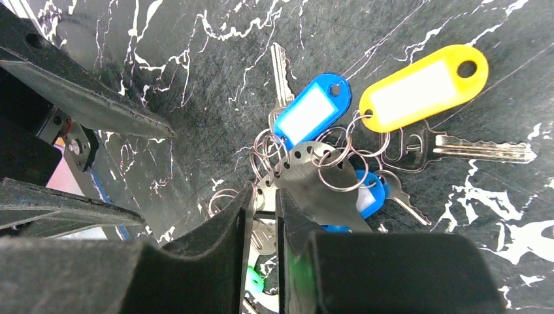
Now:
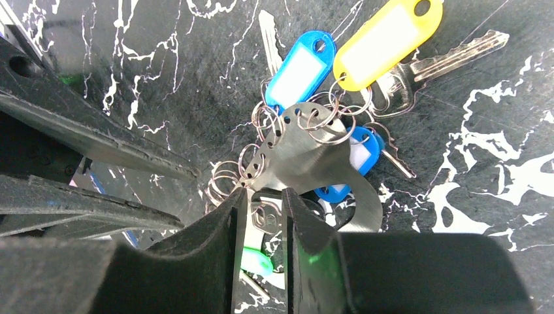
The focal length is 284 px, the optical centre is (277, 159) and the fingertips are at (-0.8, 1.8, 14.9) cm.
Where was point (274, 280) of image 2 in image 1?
[265, 301]
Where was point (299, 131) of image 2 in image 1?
[308, 166]
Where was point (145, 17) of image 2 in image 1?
[159, 31]
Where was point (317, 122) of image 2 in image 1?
[328, 162]
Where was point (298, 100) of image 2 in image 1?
[306, 136]
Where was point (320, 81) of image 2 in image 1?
[330, 123]
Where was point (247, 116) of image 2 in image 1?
[253, 140]
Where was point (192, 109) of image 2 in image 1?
[198, 125]
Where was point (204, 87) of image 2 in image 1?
[212, 105]
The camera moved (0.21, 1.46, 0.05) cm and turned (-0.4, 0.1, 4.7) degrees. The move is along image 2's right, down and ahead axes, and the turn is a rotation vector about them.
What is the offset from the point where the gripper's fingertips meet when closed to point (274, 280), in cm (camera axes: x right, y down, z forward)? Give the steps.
In image 1: (265, 301)
Lens distortion: small
Corrected for the turn = (265, 301) rotated by (0.4, -0.1, -4.7) degrees = (276, 299)
Shift in y = 299 - 280 = 19 px
Pixels from centre = 299 - 159 = 140 px
Depth = (focal length · move down - pixels from centre · move ahead) / shift = (284 · 1.46 - 140 · 0.05) / 19 = (414.64 - 7) / 19 = 407.64 / 19 = 21.5 cm
Right of the camera = (x - centre x) · depth / focal length = (274 - 277) · 21.5 / 284 = -0.2 cm
Down from the camera = (y - centre y) · depth / focal length = (280 - 159) · 21.5 / 284 = 9.2 cm
From the fingertips = (right, down, depth) - fingertips = (-0.2, 9.2, 21.5) - (-0.8, 1.8, 14.9) = (0.6, 7.4, 6.6) cm
Between the fingers? no
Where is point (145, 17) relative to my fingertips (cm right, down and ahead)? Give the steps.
In image 1: (159, 31)
Lens distortion: small
Corrected for the turn = (159, 31) rotated by (0.4, -0.1, -4.7) degrees = (148, 39)
Shift in y = 39 - 17 = 22 px
Pixels from centre = 39 - 159 = -120 px
Depth = (focal length · move down - pixels from centre · move ahead) / shift = (284 · 1.46 - (-120) · 0.05) / 22 = (414.64 - (-6)) / 22 = 420.64 / 22 = 19.1 cm
Right of the camera = (x - centre x) · depth / focal length = (145 - 277) · 19.1 / 284 = -8.9 cm
Down from the camera = (y - centre y) · depth / focal length = (17 - 159) · 19.1 / 284 = -9.6 cm
From the fingertips = (right, down, depth) - fingertips = (-8.9, -9.6, 19.1) - (-0.8, 1.8, 14.9) = (-8.1, -11.4, 4.2) cm
Between the fingers? no
